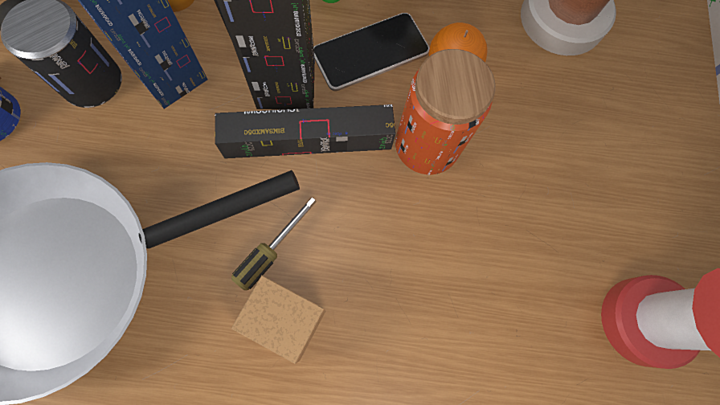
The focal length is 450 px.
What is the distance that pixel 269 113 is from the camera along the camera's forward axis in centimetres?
51.1

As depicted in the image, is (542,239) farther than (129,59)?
Yes

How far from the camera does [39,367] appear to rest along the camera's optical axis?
465 millimetres

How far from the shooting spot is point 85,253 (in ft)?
1.638

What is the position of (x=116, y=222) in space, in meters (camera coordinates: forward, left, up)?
(0.510, 0.275, -0.023)

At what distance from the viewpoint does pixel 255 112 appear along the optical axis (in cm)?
51.0

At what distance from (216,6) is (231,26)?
8.75 inches

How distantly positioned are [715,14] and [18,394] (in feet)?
3.099

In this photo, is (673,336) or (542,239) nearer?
(673,336)

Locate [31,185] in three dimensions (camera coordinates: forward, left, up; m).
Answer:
(0.498, 0.362, 0.019)

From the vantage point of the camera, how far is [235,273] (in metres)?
0.481

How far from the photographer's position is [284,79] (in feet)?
1.627

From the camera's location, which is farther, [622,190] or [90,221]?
[622,190]

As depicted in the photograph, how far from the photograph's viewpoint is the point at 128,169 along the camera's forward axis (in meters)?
0.533

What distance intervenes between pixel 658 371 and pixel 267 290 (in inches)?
17.03

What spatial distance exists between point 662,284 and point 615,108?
0.763ft

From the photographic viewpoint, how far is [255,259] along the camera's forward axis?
485 mm

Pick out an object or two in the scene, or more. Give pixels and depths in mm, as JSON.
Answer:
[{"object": "jar", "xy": [443, 110], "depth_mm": 409}, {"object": "can", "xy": [61, 51], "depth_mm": 457}, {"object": "phone", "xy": [370, 51], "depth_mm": 584}, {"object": "box", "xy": [304, 131], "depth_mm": 506}]
